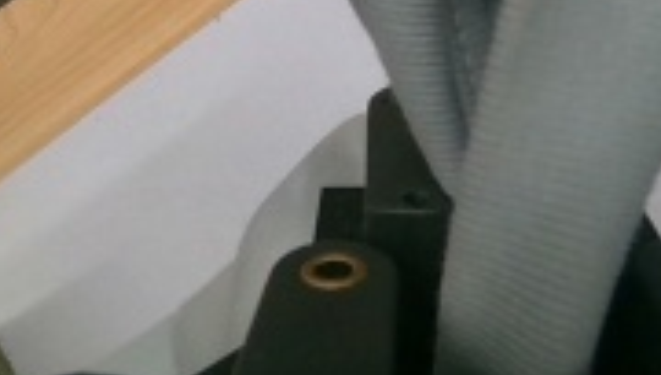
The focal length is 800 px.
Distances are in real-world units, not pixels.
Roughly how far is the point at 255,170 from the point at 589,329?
0.321 meters

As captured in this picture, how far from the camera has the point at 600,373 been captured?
0.258 ft

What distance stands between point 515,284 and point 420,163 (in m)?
0.026

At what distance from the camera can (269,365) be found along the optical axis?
0.215 feet

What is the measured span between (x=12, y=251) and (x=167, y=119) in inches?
3.75

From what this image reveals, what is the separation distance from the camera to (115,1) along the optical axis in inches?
17.34

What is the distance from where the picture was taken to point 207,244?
0.382 meters

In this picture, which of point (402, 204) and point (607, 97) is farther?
point (402, 204)

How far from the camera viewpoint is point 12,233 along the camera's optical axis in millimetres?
398

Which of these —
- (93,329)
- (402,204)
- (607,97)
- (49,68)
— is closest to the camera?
(607,97)

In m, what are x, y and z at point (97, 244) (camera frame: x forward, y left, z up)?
(0.390, 0.110, -0.026)

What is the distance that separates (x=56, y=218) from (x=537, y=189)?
1.185ft

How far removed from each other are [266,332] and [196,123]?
33.4cm

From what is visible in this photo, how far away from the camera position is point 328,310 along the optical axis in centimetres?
7.2

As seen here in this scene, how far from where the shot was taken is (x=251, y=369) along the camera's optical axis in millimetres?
65

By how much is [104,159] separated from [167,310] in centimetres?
8.1

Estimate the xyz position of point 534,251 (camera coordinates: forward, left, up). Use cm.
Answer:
(6.8, -1.8, -0.5)

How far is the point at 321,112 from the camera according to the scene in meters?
0.386

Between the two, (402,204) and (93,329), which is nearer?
(402,204)

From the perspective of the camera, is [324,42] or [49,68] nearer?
[324,42]

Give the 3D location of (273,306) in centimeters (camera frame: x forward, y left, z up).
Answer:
(7.3, 0.5, -1.0)

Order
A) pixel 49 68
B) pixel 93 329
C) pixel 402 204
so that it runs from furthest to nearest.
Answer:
1. pixel 49 68
2. pixel 93 329
3. pixel 402 204

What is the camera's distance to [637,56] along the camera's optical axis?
0.065 m
